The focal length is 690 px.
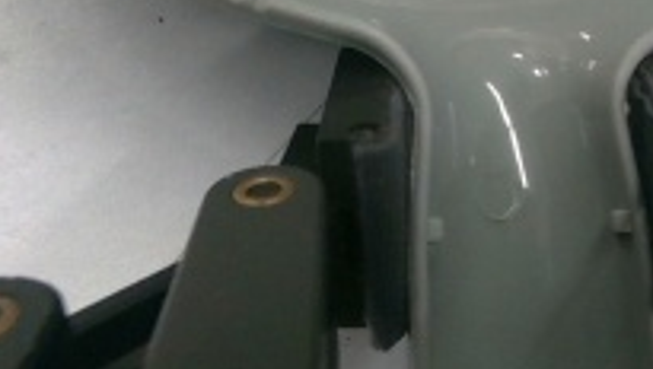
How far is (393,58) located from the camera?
8.9 cm

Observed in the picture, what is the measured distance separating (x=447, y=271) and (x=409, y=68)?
27mm

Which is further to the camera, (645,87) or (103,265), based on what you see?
(103,265)

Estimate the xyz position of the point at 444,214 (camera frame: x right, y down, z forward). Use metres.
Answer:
(0.015, 0.004, 0.089)

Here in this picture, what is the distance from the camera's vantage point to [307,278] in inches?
2.59

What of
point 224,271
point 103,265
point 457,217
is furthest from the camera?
point 103,265

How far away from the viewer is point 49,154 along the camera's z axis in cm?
11.8

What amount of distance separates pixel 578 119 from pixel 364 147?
0.033 metres

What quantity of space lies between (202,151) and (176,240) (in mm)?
15

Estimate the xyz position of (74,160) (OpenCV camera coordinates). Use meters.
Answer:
(-0.038, -0.004, 0.118)

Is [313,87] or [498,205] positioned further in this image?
[313,87]

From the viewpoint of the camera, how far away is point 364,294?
84 mm

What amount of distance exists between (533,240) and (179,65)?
6.7 cm

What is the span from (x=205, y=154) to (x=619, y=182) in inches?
2.61

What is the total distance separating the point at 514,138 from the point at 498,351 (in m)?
0.028

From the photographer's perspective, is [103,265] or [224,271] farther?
[103,265]

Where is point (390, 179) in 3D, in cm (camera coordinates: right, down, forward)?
(0.8, -0.1, 7.9)

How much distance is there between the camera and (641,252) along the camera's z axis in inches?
3.25

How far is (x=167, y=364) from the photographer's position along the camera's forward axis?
59 millimetres

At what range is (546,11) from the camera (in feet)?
0.330

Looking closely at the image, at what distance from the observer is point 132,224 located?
117 mm

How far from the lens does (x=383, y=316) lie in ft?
0.276

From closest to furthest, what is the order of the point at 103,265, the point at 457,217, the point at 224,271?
the point at 224,271 < the point at 457,217 < the point at 103,265
